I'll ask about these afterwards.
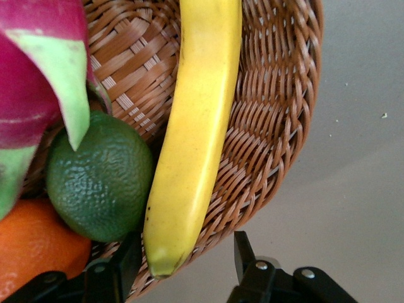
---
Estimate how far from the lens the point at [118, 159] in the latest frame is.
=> 13.2 cm
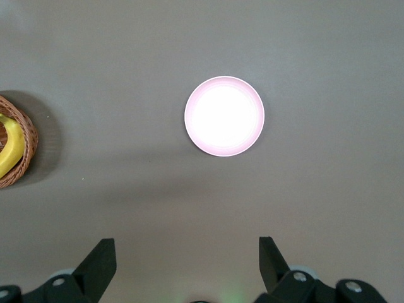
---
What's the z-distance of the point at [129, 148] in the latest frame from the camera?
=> 64.3 cm
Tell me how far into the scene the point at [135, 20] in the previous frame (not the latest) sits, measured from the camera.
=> 16.0 cm
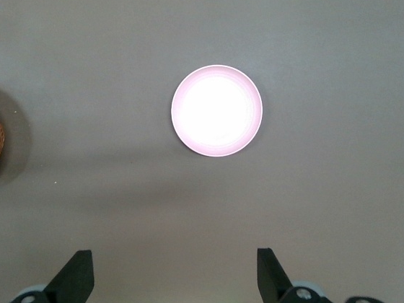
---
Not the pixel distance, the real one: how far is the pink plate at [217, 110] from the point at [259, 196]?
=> 22.5 cm
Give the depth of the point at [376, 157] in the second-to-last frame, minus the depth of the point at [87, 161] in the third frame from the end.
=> 51.0 cm
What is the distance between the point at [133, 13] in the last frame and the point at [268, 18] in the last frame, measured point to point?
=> 28.9 cm
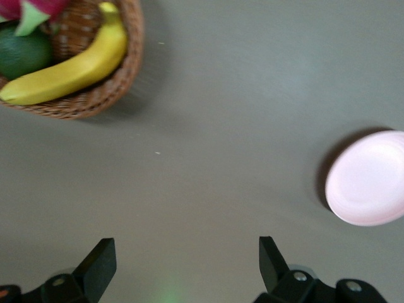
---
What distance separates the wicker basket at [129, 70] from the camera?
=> 32.7 cm
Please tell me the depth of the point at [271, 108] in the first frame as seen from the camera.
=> 15.3 cm
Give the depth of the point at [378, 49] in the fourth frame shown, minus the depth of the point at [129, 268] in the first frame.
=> 25.9 cm
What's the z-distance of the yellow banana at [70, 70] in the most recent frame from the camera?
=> 33.5 cm
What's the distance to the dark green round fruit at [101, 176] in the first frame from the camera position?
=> 12.7 cm
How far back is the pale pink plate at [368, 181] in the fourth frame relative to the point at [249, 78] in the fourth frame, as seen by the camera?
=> 6.8 cm
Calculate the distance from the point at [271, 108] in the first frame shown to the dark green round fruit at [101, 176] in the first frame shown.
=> 10.7 cm
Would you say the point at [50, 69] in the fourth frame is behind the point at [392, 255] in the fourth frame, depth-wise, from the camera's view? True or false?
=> False
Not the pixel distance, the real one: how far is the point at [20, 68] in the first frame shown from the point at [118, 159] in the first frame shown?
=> 5.9 cm
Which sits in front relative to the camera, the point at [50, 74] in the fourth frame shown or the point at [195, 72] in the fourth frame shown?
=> The point at [50, 74] in the fourth frame shown
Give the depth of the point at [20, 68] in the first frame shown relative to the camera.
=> 8.9 cm
